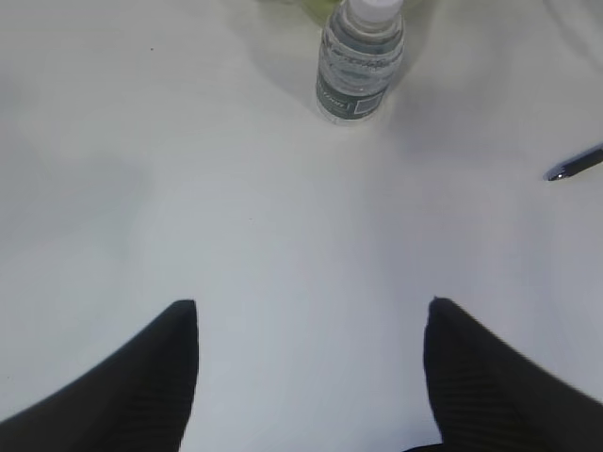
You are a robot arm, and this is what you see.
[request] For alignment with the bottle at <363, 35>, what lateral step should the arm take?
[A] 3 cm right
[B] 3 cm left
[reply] A
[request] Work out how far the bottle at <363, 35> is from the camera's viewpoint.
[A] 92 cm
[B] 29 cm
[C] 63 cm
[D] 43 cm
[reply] B
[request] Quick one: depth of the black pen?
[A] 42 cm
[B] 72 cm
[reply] A
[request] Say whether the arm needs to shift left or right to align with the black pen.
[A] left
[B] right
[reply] B
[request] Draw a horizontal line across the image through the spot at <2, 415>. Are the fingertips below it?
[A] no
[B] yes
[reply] A
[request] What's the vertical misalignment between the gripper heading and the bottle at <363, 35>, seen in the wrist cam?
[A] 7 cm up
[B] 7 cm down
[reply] A
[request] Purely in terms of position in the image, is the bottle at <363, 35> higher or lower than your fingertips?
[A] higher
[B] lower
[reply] A
